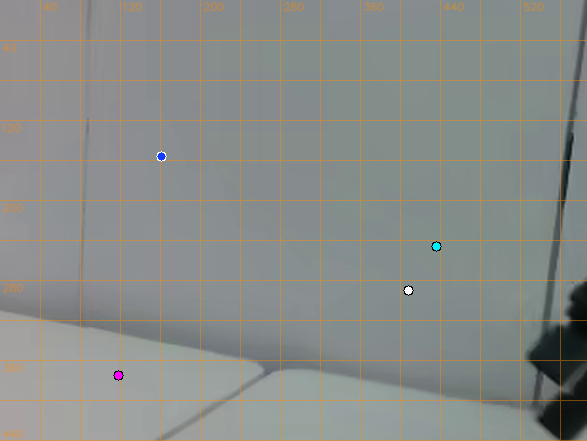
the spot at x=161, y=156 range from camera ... 920mm
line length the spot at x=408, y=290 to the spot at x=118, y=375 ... 224mm
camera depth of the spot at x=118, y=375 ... 838mm
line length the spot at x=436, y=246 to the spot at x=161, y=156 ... 231mm
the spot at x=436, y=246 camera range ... 857mm
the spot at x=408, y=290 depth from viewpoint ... 869mm
